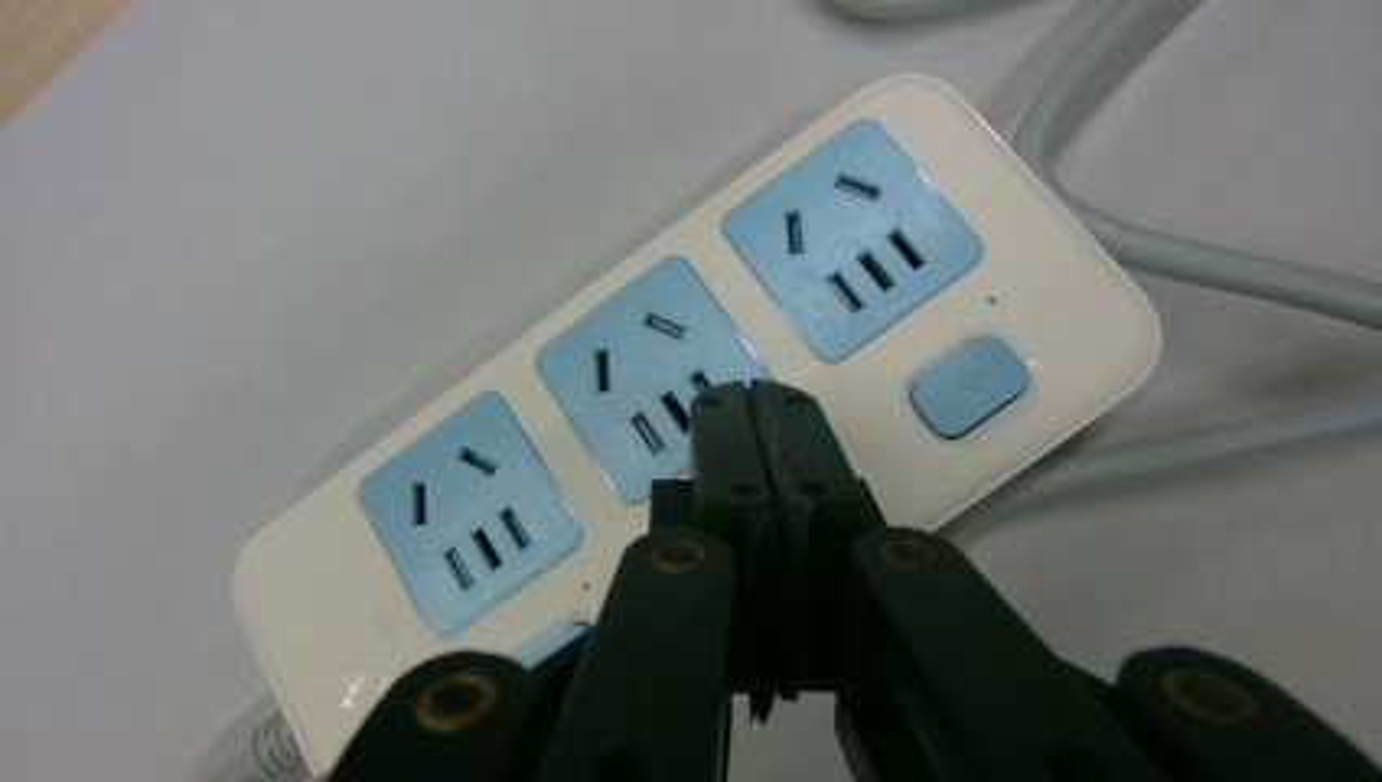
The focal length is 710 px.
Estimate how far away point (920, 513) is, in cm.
11.7
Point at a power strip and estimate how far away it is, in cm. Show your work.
Position in the image: (917, 294)
Opposite edges: (295, 732), (1053, 202)
Apparent size = √((1053 − 295)² + (732 − 202)²) = 925 px
Actual size ≈ 16.5 cm
Distance = focal length × actual size ÷ apparent size = 710 × 16.5 ÷ 925 = 12.7 cm
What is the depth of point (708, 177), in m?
0.165
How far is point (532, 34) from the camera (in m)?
0.180
